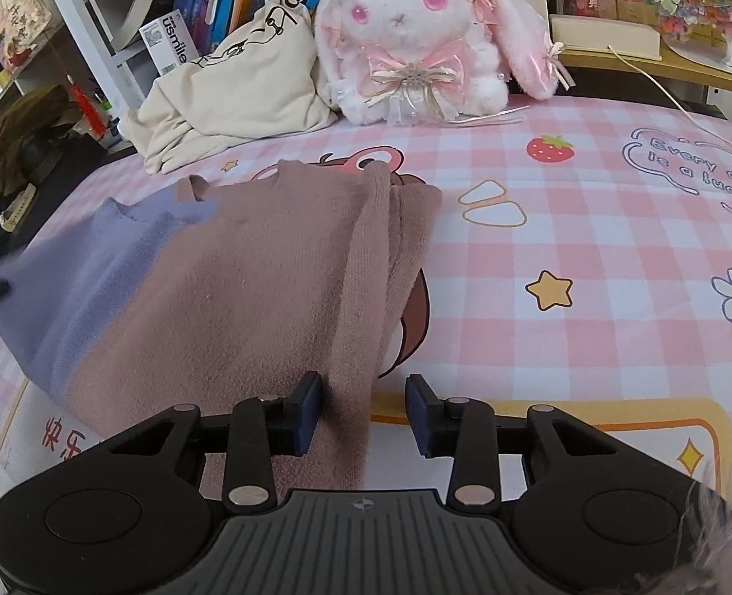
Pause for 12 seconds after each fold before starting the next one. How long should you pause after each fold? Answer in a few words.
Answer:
12 seconds
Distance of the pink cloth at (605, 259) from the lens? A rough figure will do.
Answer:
18 cm
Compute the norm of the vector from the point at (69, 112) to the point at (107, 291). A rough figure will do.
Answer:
67 cm
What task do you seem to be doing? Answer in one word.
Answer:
Folding
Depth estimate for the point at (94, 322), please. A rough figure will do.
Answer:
21 cm
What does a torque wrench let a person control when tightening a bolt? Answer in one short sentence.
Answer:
It lets them control how much turning force is applied to the bolt.
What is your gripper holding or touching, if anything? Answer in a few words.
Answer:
A brownish-pink piece of fabric
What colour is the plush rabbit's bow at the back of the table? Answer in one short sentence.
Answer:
The bow is pink with cream ribbon.
